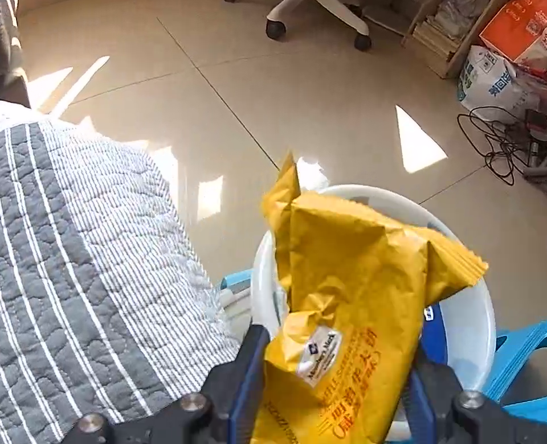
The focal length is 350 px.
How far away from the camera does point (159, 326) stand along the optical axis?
21.2 centimetres

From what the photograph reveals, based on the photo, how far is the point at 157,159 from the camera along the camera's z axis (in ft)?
2.115

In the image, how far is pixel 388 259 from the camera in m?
0.095

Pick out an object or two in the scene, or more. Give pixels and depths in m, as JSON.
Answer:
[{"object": "striped quilt", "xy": [32, 260], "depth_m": 0.213}, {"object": "yellow snack wrapper", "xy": [346, 345], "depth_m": 0.100}, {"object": "white bin", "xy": [471, 340], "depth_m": 0.231}]

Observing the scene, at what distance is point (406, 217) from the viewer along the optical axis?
27.6 cm

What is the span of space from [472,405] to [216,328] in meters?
0.188

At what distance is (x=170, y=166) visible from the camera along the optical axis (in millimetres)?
640

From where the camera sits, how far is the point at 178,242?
27.2cm

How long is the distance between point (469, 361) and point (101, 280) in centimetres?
27.3

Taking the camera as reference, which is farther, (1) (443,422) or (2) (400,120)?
(2) (400,120)

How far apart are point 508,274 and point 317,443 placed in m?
0.792

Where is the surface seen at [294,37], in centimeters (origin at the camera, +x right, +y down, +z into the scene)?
(4.9, -60.1, 103.1)

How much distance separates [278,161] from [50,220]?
51.9 cm

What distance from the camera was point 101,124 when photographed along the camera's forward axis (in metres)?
0.665

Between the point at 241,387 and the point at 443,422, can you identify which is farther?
the point at 241,387

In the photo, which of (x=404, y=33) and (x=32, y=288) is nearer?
(x=32, y=288)

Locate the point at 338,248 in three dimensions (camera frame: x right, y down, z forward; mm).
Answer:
(20, 8, 106)

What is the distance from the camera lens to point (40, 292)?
0.203 meters
